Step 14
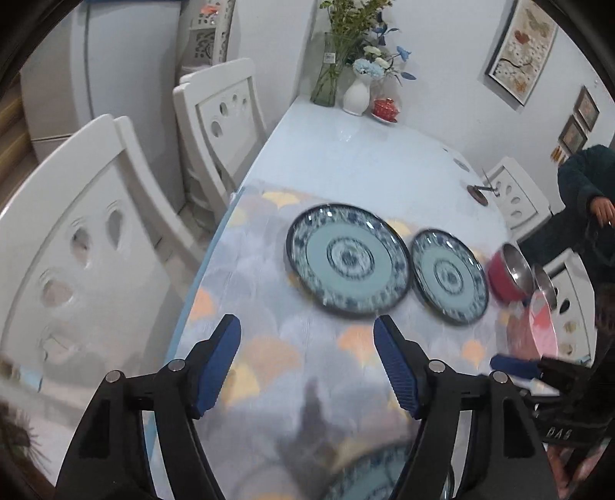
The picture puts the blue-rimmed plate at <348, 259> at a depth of 0.295 metres.
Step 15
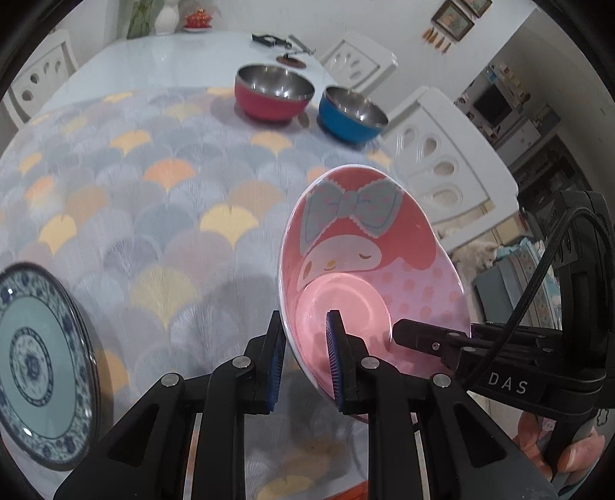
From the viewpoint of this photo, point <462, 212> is 0.350 metres away.
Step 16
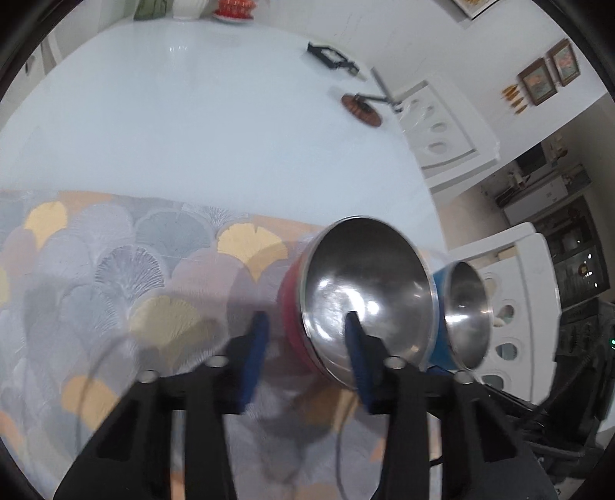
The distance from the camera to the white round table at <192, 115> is 0.201 metres.
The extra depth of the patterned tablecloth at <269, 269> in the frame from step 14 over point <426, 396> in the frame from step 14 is 0.215 metres.
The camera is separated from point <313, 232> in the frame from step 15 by 0.133 metres.
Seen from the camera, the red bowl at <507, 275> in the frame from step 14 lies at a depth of 0.290 metres.
